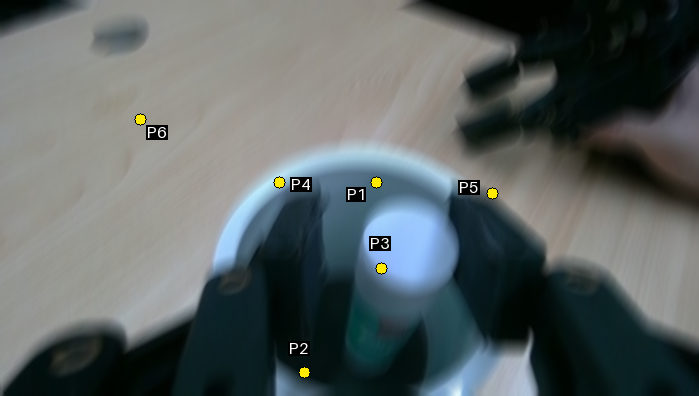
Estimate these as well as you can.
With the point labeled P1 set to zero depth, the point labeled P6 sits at 13.9 cm.
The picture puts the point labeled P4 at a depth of 11.5 cm.
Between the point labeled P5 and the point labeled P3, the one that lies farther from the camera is the point labeled P5.
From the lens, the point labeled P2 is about 15.8 cm away.
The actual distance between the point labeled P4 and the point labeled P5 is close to 17.5 cm.
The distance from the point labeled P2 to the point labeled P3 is 10.1 cm.
